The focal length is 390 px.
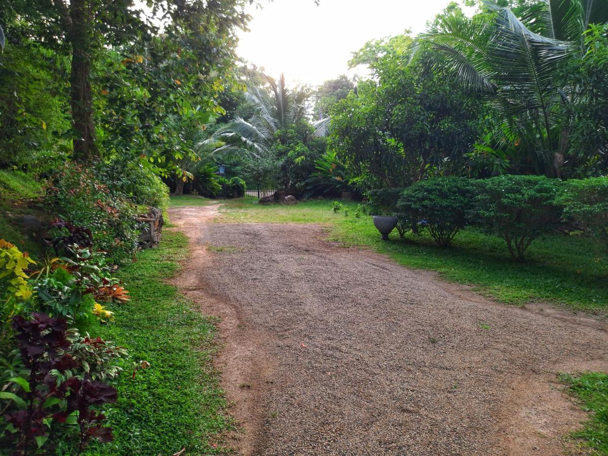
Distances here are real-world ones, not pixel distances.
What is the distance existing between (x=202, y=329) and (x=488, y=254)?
5816 millimetres

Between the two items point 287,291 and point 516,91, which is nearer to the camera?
point 287,291

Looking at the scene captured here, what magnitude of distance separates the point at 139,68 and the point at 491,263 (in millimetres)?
6382

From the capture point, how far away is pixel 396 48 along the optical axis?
10.5 meters

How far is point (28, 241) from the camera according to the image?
15.4 ft

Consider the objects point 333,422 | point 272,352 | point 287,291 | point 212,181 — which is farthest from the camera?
point 212,181

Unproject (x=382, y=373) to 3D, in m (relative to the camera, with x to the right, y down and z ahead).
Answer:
(0.62, 1.16, 3.14)

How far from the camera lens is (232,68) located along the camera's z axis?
633 centimetres

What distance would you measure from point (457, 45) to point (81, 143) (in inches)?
298

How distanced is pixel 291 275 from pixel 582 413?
156 inches

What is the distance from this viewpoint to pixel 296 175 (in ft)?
62.9

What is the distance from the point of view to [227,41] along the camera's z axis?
6.21 m

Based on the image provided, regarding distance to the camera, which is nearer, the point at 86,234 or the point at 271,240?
the point at 86,234

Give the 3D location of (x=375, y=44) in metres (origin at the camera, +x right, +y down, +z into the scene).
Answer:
(2.10, -5.35, 11.51)

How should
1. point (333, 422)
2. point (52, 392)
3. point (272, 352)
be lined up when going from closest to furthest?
point (52, 392)
point (333, 422)
point (272, 352)

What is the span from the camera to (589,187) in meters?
5.36

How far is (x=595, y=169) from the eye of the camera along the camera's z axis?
793 cm

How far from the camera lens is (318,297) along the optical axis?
5.00m

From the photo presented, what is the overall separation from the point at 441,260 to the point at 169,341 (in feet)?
17.0

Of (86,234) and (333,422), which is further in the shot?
(86,234)

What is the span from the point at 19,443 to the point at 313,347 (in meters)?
2.23

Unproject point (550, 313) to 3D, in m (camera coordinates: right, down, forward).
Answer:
(2.90, 1.00, 4.63)

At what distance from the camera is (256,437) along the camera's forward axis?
2.40 meters
